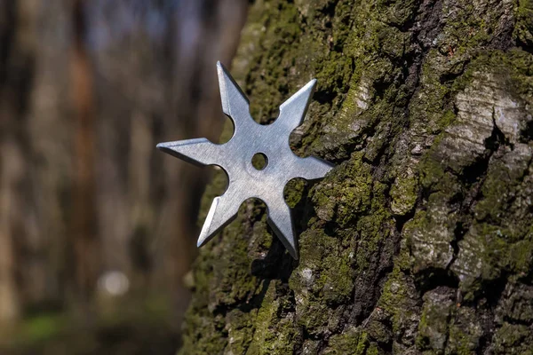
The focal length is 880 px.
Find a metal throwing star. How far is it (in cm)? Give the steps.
Location: (242, 158)
Opposite edges: (223, 66), (290, 254)
Span in pixels = sqrt((290 - 223)^2 + (254 - 66)^2) = 200 px
True span ≈ 9.6 cm
Distance = focal length * true span / span in pixels = 880 * 9.6 / 200 = 42.2 cm
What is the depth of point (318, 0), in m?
0.48
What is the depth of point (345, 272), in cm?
43.4
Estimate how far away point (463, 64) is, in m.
0.42
